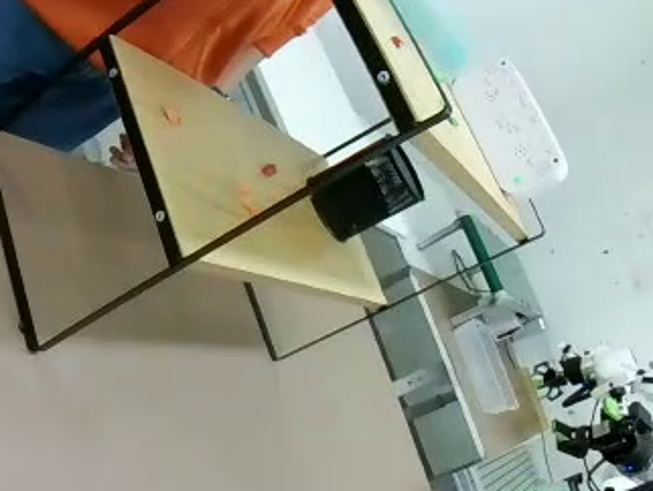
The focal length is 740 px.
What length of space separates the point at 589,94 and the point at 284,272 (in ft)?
11.96

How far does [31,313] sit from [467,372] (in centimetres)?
181.7

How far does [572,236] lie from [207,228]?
3607 millimetres

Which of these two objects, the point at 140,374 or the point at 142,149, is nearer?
the point at 142,149

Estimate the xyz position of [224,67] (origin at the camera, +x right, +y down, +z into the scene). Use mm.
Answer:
(-126, -230, 923)

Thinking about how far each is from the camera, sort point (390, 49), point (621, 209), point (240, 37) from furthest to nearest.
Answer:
point (621, 209) → point (240, 37) → point (390, 49)

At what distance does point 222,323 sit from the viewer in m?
0.82

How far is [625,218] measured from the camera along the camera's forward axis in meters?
3.74

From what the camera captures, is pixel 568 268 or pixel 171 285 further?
pixel 568 268

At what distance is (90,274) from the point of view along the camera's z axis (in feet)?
2.14

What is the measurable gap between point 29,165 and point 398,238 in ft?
5.62

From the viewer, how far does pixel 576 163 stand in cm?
388.7

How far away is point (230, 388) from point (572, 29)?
2894 mm

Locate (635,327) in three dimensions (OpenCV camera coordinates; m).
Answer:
(1.646, 0.387, 3.655)

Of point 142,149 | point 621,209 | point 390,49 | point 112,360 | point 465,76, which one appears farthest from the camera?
point 621,209

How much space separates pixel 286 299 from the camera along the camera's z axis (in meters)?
1.01

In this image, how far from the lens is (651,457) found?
1042 millimetres

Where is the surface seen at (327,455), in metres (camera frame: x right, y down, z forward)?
(0.005, 0.264, 0.905)

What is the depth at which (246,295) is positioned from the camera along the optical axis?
0.91 m

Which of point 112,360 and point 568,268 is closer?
point 112,360

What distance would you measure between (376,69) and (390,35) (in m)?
0.04

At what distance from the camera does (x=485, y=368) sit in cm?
240.4

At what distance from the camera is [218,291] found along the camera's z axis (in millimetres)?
851
